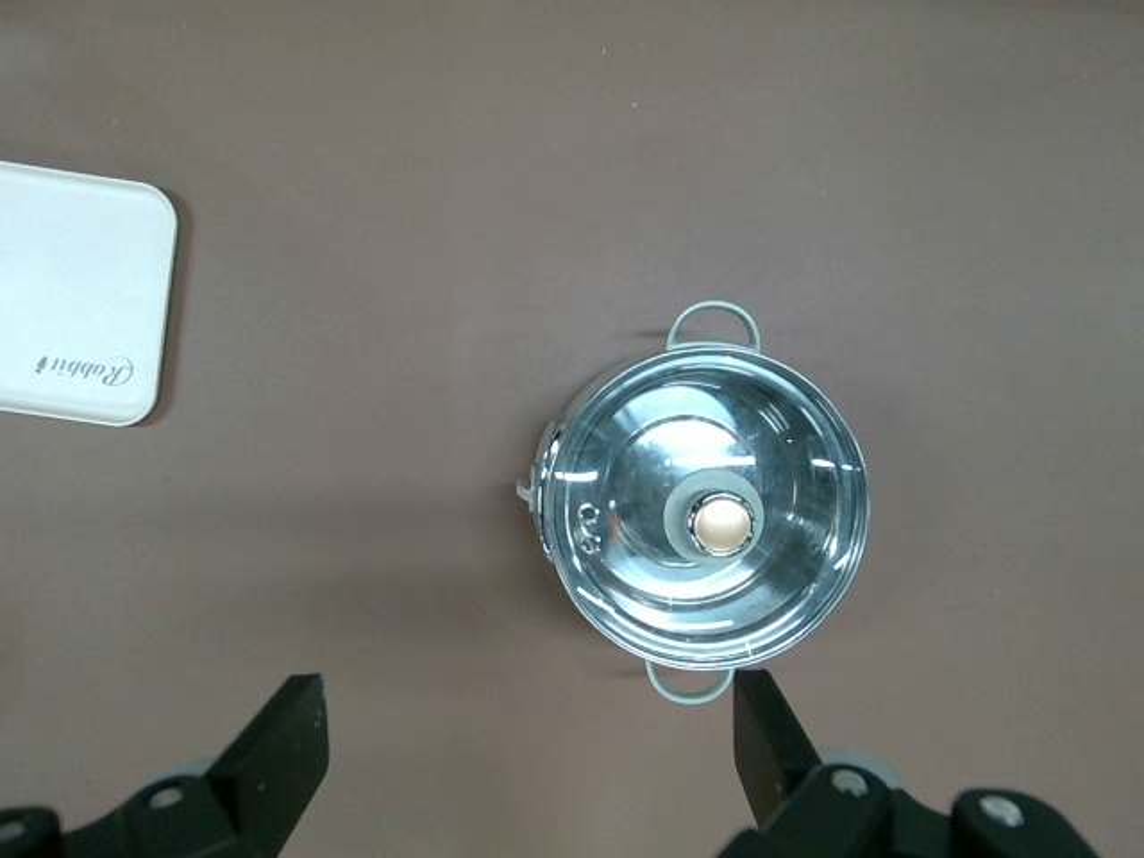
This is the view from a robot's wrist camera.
The steel pot has a depth from the camera of 47.8 centimetres.
Side to side, the width of the steel pot is about 24.5 centimetres.
